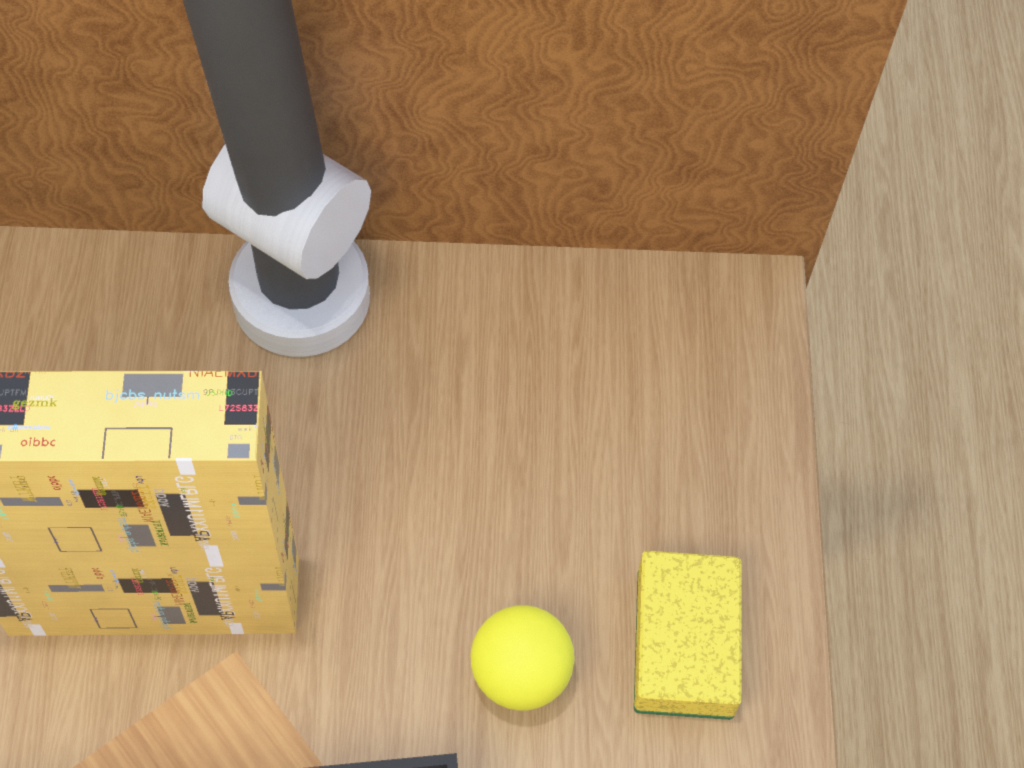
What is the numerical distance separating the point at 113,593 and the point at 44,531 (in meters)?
0.100

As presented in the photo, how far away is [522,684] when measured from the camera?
1.075 m

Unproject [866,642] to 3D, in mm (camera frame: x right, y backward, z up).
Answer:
(407, -1975, -297)

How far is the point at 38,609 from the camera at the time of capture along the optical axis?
43.09 inches

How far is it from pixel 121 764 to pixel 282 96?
1.434 feet

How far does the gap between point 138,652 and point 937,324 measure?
1332mm

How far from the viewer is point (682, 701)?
1.097m

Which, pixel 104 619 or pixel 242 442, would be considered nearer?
pixel 242 442

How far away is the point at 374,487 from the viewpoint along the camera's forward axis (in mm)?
1196

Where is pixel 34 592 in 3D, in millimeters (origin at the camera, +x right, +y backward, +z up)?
(-297, -1069, -130)

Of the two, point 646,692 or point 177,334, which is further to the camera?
point 177,334

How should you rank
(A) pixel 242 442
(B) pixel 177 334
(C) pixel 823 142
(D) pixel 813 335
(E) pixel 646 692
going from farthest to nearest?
1. (D) pixel 813 335
2. (B) pixel 177 334
3. (C) pixel 823 142
4. (E) pixel 646 692
5. (A) pixel 242 442

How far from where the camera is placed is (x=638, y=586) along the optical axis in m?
1.155

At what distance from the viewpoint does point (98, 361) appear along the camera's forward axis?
1236mm

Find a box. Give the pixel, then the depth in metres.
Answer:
[142, 505], 0.957 metres

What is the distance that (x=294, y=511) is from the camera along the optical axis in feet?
3.889

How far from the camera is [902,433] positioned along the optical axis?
2.104 meters

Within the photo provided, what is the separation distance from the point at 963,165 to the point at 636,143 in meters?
1.241

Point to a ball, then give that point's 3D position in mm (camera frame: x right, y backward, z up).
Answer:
(522, 657), at (7, -1073, -171)
